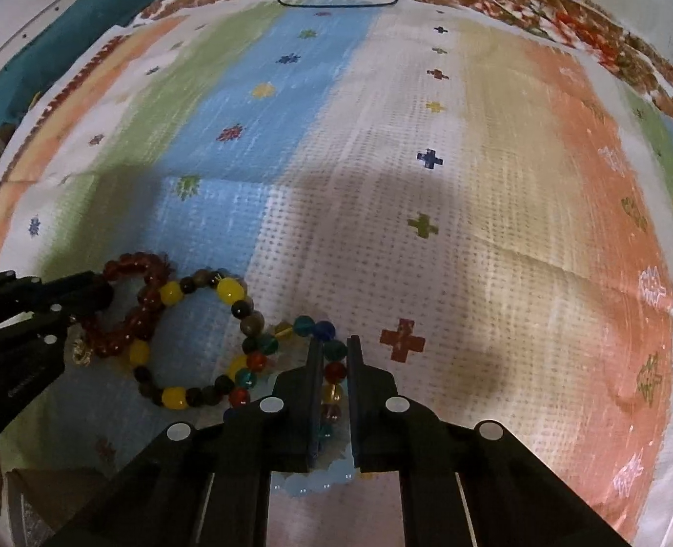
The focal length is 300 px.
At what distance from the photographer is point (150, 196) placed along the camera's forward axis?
0.581ft

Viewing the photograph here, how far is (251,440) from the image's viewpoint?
6.3 cm

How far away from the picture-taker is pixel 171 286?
14.7 cm

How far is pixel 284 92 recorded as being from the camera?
211 millimetres

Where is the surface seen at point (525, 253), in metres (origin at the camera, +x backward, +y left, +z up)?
(-0.144, -0.106, 0.011)

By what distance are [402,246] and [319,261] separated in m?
0.042

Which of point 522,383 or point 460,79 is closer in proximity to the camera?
point 522,383

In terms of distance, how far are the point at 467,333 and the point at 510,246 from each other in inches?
2.25

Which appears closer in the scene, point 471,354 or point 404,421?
point 404,421

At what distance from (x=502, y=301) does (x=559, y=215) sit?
0.269 ft

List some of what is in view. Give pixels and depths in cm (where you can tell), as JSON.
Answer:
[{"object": "multicoloured bracelet", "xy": [304, 324]}, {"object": "striped cloth", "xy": [487, 177], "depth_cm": 16.6}, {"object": "pale blue bracelet", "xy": [301, 487]}]

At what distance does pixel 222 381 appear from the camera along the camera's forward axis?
127 millimetres

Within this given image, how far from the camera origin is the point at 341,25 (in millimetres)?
264

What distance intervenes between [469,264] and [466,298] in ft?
0.060

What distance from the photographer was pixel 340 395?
124mm

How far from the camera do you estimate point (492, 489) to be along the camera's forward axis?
0.047 meters

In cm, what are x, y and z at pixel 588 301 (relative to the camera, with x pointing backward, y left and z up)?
(-13.1, -14.9, -1.6)

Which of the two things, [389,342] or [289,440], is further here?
[389,342]
